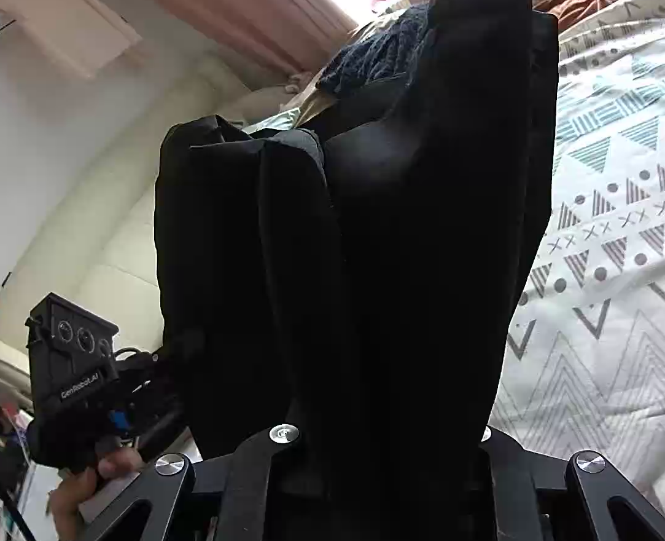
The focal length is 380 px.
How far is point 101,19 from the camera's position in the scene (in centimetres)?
121.6

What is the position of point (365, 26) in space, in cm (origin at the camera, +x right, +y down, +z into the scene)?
(11.1, -100.0, 132.7)

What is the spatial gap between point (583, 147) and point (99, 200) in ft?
4.945

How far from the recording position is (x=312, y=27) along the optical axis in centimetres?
144.1

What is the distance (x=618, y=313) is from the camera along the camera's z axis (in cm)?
25.4

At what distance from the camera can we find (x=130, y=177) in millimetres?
1361

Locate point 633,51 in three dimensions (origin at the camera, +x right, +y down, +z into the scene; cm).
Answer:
(47.3, -35.8, 38.7)

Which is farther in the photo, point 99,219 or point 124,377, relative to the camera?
point 99,219

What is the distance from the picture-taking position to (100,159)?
1305 mm

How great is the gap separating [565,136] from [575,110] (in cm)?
6.1

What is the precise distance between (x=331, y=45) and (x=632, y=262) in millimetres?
1620

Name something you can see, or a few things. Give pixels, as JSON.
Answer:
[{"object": "black garment", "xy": [401, 211]}]

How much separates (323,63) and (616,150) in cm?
154.6

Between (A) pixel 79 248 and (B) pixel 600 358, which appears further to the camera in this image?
(A) pixel 79 248

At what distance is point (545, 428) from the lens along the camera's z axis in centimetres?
25.1

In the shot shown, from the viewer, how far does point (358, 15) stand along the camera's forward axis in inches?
55.82

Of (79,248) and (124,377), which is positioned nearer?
(124,377)

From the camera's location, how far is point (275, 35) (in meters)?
1.530
